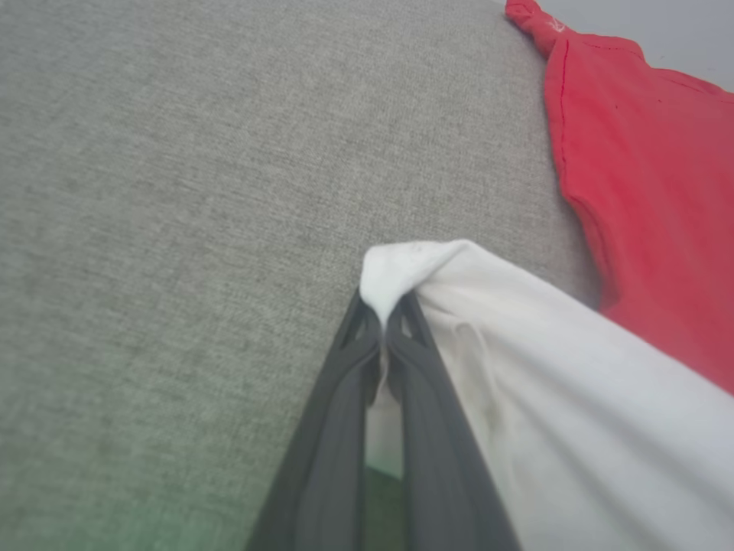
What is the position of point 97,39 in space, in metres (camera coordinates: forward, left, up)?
(0.142, 0.102, 0.089)

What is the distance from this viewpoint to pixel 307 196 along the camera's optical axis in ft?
0.396

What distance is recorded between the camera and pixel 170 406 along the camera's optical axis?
3.48 inches

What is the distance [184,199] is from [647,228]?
16.6cm

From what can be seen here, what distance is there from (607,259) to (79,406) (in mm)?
158

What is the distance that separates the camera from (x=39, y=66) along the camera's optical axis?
0.129 metres

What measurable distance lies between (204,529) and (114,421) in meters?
0.031

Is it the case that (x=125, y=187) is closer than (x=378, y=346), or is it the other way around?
(x=378, y=346)

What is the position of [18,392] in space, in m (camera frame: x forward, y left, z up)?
(0.084, 0.076, -0.026)

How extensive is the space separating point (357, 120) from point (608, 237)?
0.340ft

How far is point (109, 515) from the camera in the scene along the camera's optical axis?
79 millimetres

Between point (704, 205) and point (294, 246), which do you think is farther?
point (704, 205)

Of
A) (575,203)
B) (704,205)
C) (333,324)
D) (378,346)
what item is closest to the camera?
(378,346)

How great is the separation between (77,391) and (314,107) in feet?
0.376

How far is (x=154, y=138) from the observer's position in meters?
0.121

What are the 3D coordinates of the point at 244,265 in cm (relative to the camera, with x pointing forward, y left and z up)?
(10.6, 3.3, 0.3)

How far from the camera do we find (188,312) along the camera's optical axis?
9.8 cm

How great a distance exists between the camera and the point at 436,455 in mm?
61

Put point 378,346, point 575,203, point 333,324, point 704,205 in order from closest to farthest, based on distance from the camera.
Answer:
point 378,346, point 333,324, point 575,203, point 704,205

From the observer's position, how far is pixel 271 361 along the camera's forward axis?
9.6 cm

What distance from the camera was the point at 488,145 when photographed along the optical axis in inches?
5.93

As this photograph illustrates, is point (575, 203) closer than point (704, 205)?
Yes

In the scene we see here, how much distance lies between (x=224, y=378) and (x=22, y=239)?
6.4cm
